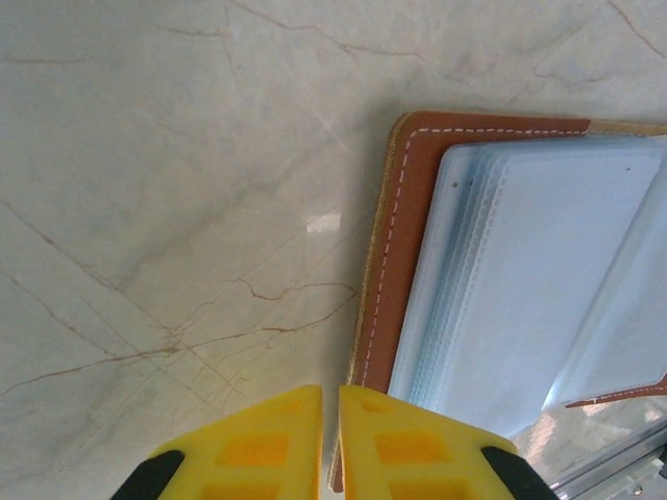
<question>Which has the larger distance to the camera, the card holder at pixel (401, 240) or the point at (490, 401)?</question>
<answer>point at (490, 401)</answer>
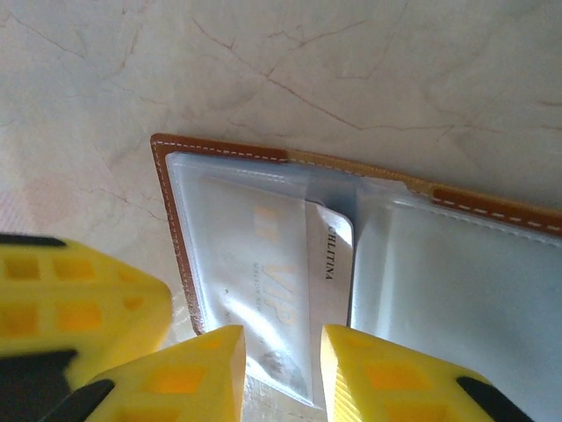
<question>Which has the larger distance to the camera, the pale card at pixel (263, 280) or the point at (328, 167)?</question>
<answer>pale card at pixel (263, 280)</answer>
